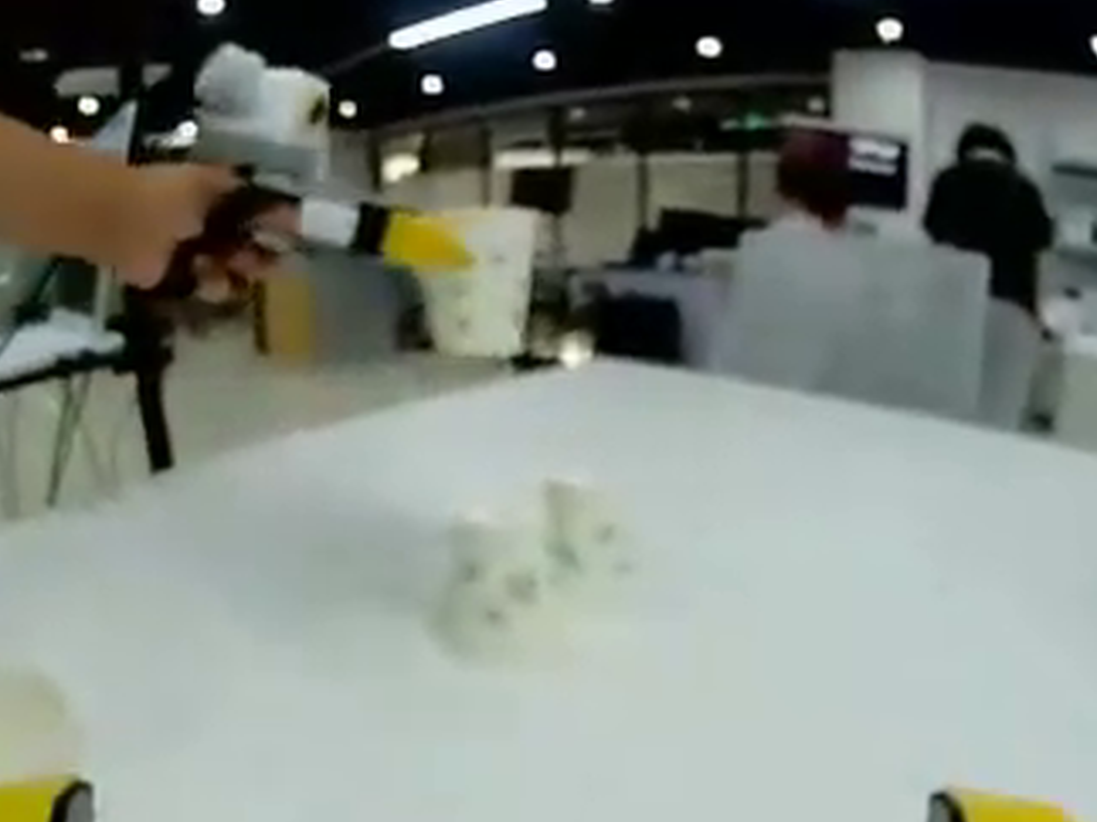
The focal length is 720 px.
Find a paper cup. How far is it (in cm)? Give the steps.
Pixel: (477, 307)
Edge pixels: (468, 353), (482, 208)
Size in pixels = sqrt((482 - 468)^2 + (353 - 208)^2) = 146 px
Actual size: about 8.3 cm
Depth = focal length * actual size / size in pixels = 720 * 8.3 / 146 = 40.9 cm
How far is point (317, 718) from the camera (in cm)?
34.6
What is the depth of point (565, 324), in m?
5.531
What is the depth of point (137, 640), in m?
0.407
